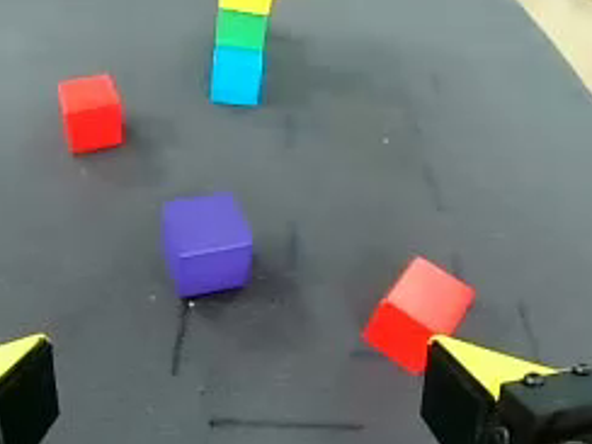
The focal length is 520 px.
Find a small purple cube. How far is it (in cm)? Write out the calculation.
Position in the image: (207, 236)
Endpoints: (200, 198), (215, 291)
Apparent size = √((215 - 200)² + (291 - 198)²) = 94 px
Actual size ≈ 3.9 cm
Depth = focal length · actual size / apparent size = 520 · 3.9 / 94 = 21.6 cm
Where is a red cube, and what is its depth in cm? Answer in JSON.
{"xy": [428, 302], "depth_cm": 18.3}
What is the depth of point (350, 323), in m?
0.21
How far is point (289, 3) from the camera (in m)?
0.46
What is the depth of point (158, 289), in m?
0.21
